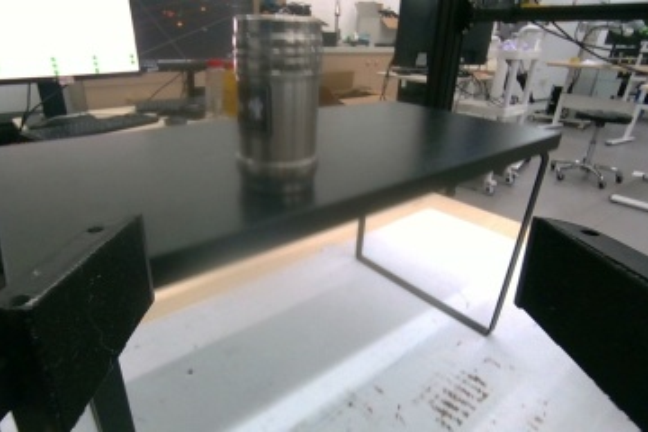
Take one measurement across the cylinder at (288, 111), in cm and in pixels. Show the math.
Real span ≈ 3.8 cm
Edge pixels: (238, 111), (317, 111)
Span in the image = 317 − 238 = 79 px
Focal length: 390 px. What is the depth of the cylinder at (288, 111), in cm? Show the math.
Depth = focal length × real span ÷ span in the image = 390 × 3.8 ÷ 79 = 18.8 cm
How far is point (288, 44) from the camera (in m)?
0.167
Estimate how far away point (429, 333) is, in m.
0.421
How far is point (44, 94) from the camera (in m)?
1.377
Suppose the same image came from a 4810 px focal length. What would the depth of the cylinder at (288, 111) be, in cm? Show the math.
Depth = focal length × real span ÷ span in the image = 4810 × 3.8 ÷ 79 = 231.4 cm
